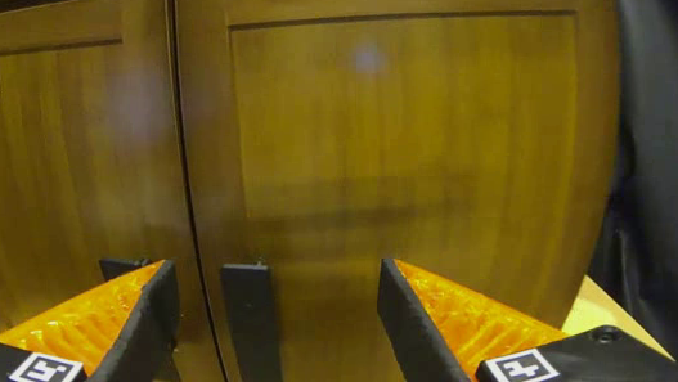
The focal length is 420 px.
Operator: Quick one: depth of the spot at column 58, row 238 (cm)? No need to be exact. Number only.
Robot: 26
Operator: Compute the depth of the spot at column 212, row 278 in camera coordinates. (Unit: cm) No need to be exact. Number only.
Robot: 27
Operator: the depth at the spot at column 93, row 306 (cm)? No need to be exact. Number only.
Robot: 11
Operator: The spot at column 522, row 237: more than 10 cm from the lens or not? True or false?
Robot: true
